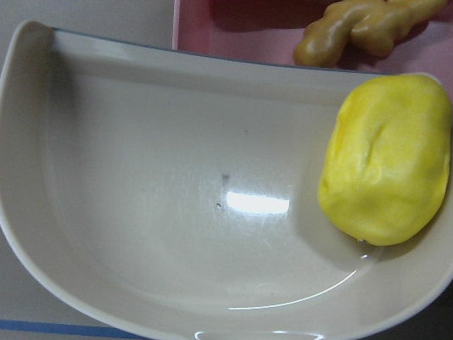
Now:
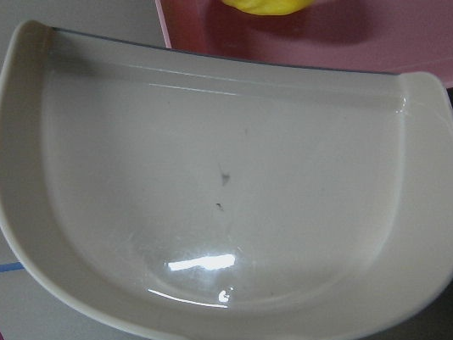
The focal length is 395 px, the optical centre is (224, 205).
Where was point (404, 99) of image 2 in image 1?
hidden
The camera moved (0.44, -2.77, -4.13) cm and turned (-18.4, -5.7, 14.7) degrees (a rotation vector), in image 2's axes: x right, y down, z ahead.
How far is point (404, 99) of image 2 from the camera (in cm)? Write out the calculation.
In image 1: hidden, so can't triangulate
Depth by eye ≈ 24.9 cm
